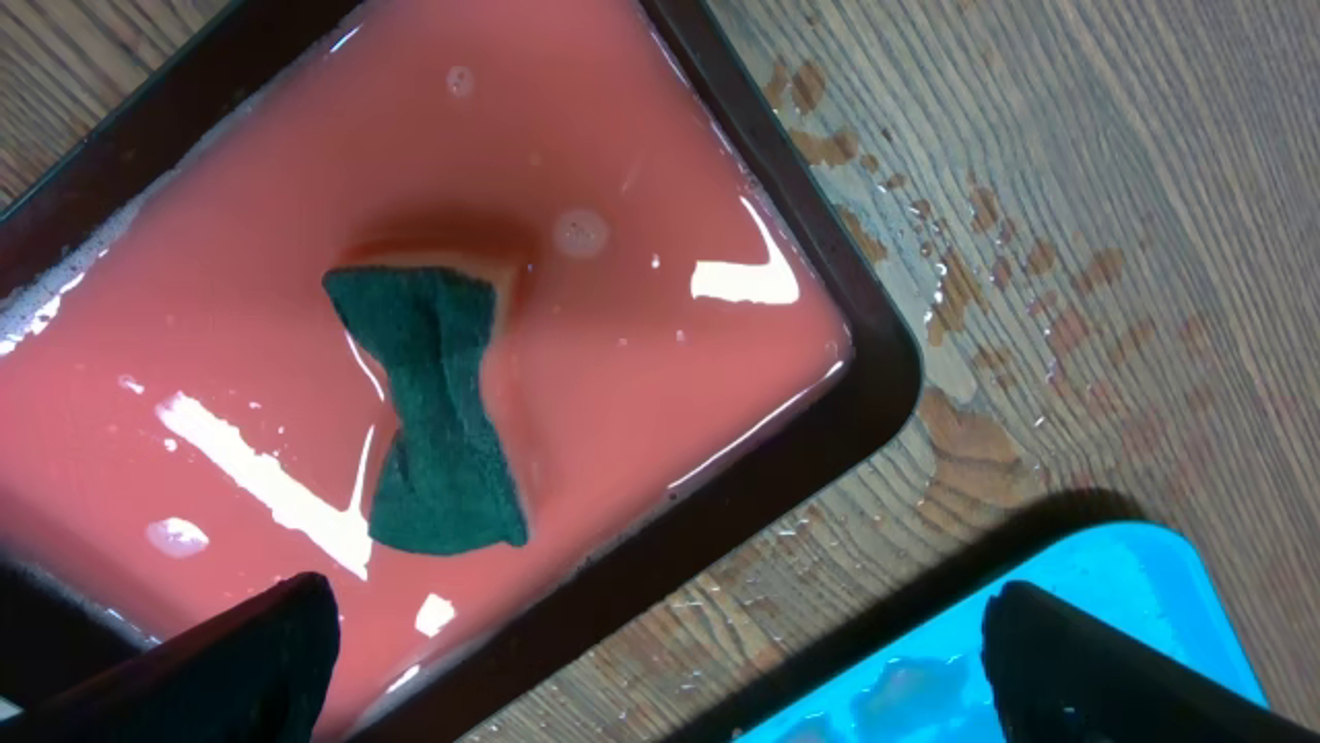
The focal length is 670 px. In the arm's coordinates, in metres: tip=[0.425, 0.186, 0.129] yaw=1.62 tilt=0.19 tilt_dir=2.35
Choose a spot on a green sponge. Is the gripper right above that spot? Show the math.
Green sponge: at (415, 310)
Spot straight below the gripper: (604, 349)
Error right in the picture ≈ -0.051 m
Error up in the picture ≈ 0.020 m
Picture right, in the arm's axes = (cos(yaw), sin(yaw)) = (cos(1.62), sin(1.62)) = (-0.049, 0.999)
Picture up, in the arm's axes = (-sin(yaw), cos(yaw)) = (-0.999, -0.049)
Move = error right · picture right + error up · picture up = -0.051 · (-0.049, 0.999) + 0.020 · (-0.999, -0.049) = (-0.017, -0.052) m
Target = tip + move = (0.425, 0.186) + (-0.017, -0.052) = (0.408, 0.134) m
Length of the move = √((-0.017)² + (-0.052)²) = 0.055 m
Lined up (within 0.02 m)? 0.055 ≥ 0.02, so no
